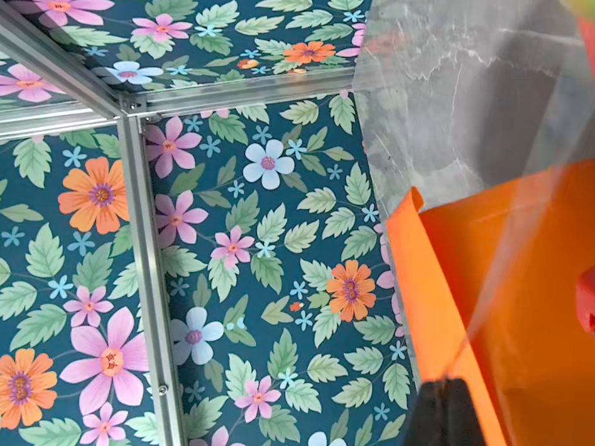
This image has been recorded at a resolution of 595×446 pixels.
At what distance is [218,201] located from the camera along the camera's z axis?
0.837 m

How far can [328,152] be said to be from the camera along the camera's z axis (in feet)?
2.746

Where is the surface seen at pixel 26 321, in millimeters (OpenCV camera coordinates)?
(-382, 128, 834)

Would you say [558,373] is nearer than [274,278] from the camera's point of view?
Yes

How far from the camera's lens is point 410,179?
0.482 meters

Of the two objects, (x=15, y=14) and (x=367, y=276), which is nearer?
(x=15, y=14)

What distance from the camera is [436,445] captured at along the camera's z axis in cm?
7.2

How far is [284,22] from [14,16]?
278mm

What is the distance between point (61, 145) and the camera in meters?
0.843

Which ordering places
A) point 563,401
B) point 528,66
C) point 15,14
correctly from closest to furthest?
point 563,401 < point 528,66 < point 15,14

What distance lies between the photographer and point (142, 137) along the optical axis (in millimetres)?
828

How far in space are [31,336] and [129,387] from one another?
0.158 meters

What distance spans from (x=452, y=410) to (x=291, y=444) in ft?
2.653

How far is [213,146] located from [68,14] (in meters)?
0.316

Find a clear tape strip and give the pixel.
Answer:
[528,220]

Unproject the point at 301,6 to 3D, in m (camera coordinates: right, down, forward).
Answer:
(0.005, -0.275, 0.568)

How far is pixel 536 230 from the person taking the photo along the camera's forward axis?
143mm

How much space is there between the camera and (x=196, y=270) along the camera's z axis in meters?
0.835
